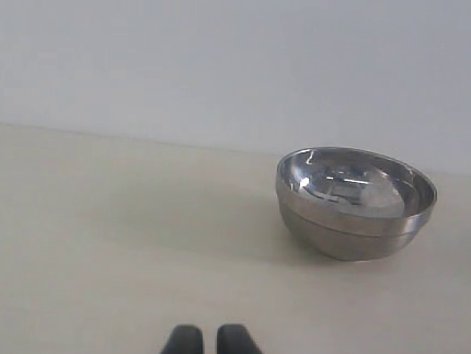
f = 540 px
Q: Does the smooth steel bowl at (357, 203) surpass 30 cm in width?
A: Nope.
